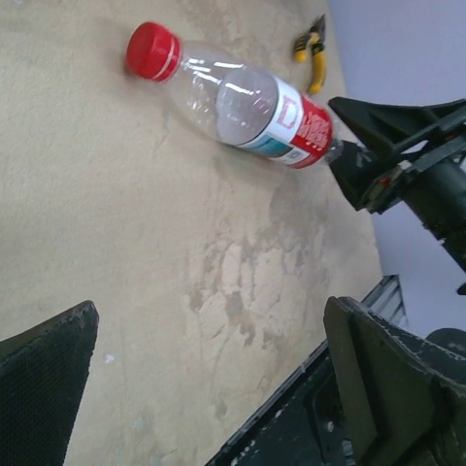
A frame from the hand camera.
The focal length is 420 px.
Relative to the camera, the red cap near column 155, row 48 sits at a depth of 25.7 cm.
The breadth of the red cap near column 155, row 48 is about 3.3 cm.
The label near column 292, row 141 and the red cap near column 155, row 48 are 13.6 cm apart.
The z-distance from the camera to the label near column 292, row 141 is 34.6 cm.
